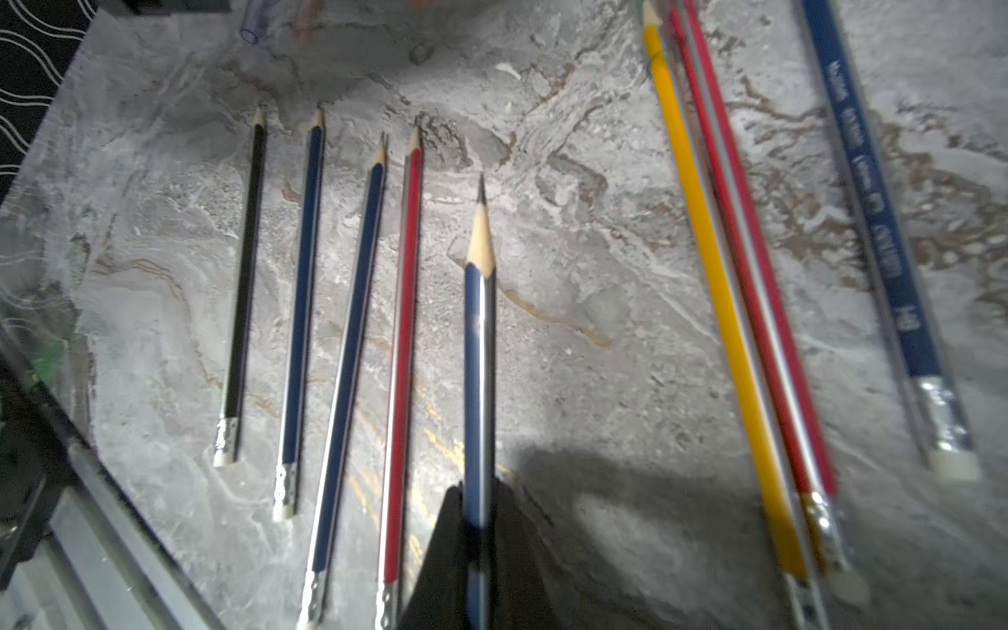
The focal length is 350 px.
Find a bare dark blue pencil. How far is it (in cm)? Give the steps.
Pixel: (285, 489)
Endpoints: (283, 519), (317, 111)
Size in the image = √((317 - 283)² + (519 - 111)²) = 409 px
Actual size ≈ 17.8 cm
Depth = focal length × actual size / size in the image = 350 × 17.8 / 409 = 15.2 cm
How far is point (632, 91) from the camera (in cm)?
12.5
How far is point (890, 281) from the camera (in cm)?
8.4
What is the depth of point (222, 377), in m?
0.174
